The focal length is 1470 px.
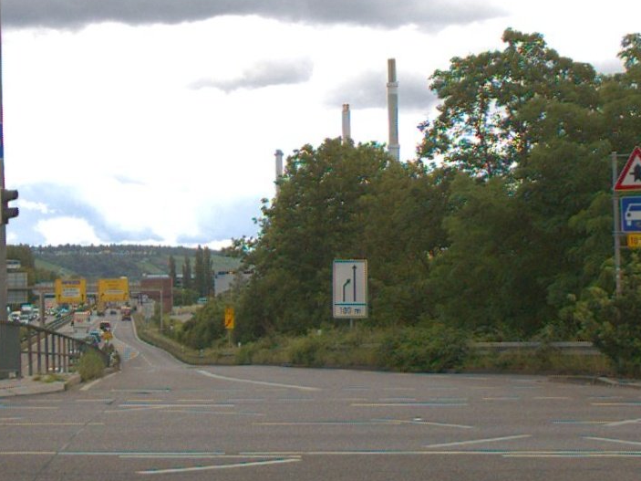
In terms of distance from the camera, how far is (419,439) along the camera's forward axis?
12925 millimetres

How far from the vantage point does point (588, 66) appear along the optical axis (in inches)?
2193

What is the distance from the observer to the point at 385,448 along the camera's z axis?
39.5 ft

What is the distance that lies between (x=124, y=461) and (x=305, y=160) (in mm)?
68770

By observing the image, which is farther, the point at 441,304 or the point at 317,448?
the point at 441,304

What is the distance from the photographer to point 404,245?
2656 inches

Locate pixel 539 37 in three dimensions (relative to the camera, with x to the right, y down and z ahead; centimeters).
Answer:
(825, -734, 5703)

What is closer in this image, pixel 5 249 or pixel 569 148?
pixel 5 249

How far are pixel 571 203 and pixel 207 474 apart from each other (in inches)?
1249

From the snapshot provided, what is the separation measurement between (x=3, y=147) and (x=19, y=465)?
1461 cm

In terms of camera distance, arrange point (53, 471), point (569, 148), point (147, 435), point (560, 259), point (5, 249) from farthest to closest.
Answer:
1. point (560, 259)
2. point (569, 148)
3. point (5, 249)
4. point (147, 435)
5. point (53, 471)

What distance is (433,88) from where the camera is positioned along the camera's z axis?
191ft

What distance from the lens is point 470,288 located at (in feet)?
156

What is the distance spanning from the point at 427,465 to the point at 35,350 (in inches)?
781

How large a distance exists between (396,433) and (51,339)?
22.0 metres

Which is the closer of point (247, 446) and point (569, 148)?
point (247, 446)

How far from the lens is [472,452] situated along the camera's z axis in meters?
11.7

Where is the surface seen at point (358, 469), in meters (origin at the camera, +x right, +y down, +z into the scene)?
(0.26, 1.53, 10.40)

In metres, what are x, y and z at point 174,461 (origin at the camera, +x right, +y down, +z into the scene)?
(-1.10, 1.59, 11.10)

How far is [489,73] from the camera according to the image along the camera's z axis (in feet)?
180

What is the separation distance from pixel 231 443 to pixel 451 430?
2.51 m

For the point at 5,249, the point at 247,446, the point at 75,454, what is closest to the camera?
the point at 75,454

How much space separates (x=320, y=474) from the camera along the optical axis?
33.4 ft
